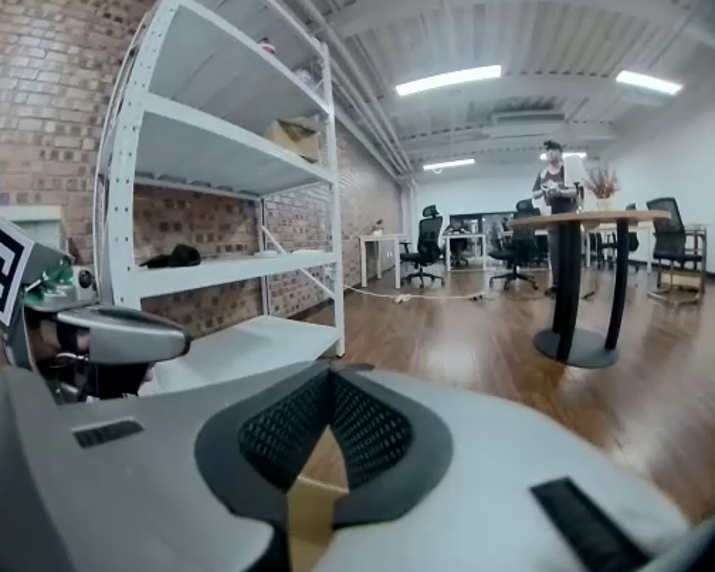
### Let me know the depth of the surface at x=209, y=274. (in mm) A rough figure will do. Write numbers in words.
four hundred sixty-one millimetres

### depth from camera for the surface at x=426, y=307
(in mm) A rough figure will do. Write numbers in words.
two thousand one hundred fourteen millimetres

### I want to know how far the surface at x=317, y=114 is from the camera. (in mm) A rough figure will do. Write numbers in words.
nine hundred sixty-three millimetres

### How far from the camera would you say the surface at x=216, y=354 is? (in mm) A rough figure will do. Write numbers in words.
eight hundred twenty millimetres

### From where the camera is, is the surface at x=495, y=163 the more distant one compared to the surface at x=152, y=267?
yes

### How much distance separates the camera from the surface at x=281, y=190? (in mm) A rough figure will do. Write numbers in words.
one thousand one hundred eighty-six millimetres

